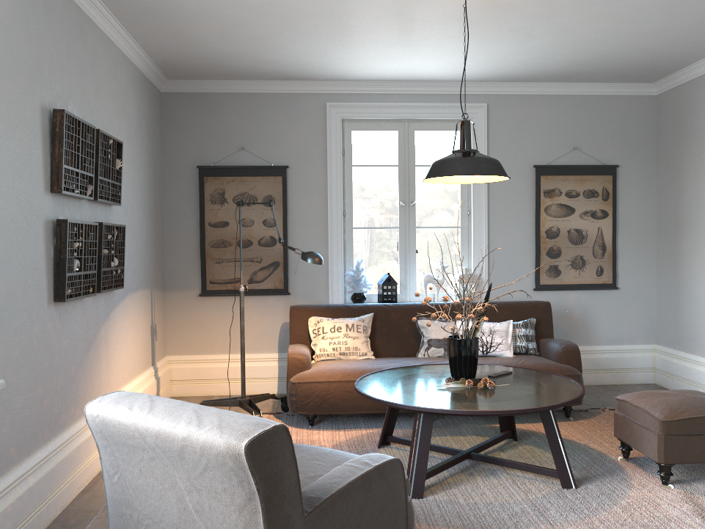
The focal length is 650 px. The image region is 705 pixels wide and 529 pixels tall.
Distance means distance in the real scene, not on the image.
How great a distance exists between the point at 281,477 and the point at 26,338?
5.65 ft

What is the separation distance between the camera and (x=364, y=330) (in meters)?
5.04

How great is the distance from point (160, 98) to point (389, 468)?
4403 millimetres

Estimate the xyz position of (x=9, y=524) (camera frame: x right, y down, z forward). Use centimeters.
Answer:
(-140, 106, 266)

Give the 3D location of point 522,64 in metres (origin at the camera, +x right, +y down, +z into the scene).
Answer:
(1.37, -1.61, 5.23)

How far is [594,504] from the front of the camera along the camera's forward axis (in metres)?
3.17

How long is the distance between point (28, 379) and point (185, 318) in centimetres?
276

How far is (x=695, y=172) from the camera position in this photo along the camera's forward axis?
17.6ft

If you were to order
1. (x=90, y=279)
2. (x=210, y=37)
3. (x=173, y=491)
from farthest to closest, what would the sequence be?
(x=210, y=37) > (x=90, y=279) > (x=173, y=491)

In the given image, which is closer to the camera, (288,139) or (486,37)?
(486,37)

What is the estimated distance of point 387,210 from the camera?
586 centimetres

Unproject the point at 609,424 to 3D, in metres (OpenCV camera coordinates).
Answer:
(1.81, 1.13, 4.57)

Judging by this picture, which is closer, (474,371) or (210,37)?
(474,371)

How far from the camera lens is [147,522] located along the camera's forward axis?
2.10 metres

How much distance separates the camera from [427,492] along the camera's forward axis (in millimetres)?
3354

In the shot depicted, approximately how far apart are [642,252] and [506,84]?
199 cm

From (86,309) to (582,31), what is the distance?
3668 millimetres

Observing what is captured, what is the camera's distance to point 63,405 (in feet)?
11.1

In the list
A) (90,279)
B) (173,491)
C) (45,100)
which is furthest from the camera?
(90,279)

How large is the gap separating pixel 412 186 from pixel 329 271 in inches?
42.2

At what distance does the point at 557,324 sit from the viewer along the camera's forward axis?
594 cm

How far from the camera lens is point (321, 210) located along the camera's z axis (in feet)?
19.0

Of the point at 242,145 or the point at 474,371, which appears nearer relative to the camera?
the point at 474,371
